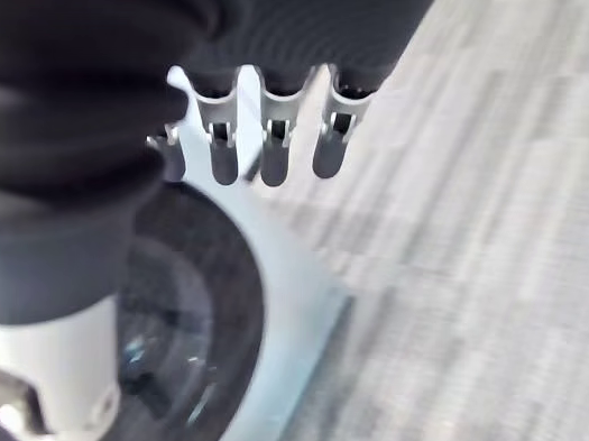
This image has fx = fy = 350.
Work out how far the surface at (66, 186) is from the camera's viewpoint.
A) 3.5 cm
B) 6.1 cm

B

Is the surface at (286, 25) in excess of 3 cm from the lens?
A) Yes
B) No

A

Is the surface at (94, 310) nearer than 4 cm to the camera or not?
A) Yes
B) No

B

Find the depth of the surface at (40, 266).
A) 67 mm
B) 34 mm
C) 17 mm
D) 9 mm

A

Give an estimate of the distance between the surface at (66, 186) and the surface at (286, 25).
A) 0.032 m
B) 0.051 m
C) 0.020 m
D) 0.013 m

B

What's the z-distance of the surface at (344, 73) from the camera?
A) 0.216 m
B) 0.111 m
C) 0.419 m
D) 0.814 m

B

